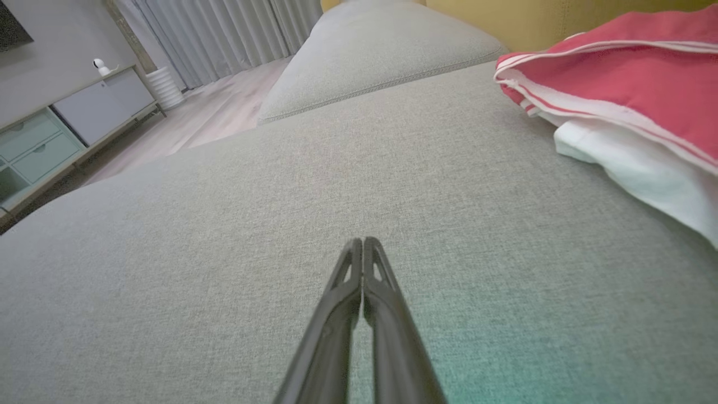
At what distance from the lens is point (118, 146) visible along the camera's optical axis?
7.473 feet

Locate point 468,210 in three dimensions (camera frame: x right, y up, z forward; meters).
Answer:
(0.067, 0.009, 0.169)

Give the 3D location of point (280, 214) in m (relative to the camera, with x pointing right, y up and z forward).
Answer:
(-0.060, 0.008, 0.209)

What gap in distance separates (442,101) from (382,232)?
18.5 cm

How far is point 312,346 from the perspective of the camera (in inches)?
2.48

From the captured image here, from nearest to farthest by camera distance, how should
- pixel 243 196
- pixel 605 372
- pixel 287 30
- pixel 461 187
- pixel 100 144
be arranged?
pixel 605 372
pixel 461 187
pixel 243 196
pixel 100 144
pixel 287 30

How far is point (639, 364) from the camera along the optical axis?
0.336 feet

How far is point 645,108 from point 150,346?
315 mm

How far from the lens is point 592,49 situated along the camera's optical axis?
174mm

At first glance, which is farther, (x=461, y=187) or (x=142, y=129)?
(x=142, y=129)

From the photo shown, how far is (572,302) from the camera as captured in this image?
12.2cm

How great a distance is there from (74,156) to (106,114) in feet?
1.511

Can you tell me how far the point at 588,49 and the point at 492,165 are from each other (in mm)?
96

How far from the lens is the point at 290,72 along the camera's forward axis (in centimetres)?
73.6

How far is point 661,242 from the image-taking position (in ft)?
0.421

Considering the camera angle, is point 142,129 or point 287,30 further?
point 287,30

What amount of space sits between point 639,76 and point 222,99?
9.422 feet

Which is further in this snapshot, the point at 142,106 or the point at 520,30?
the point at 142,106

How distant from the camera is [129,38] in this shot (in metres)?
2.460

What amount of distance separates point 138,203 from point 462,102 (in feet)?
1.160

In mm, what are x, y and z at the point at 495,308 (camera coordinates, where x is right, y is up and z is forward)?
(63, -39, 129)

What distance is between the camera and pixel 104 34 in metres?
2.398

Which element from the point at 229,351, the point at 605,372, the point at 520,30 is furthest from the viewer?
the point at 520,30
